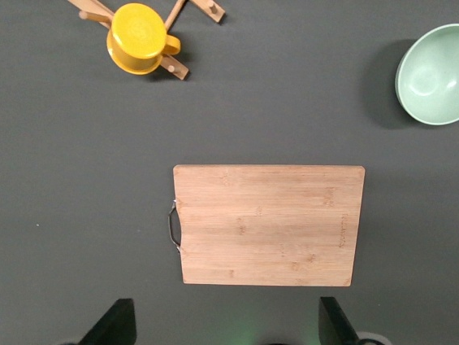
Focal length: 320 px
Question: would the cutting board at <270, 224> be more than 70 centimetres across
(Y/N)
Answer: N

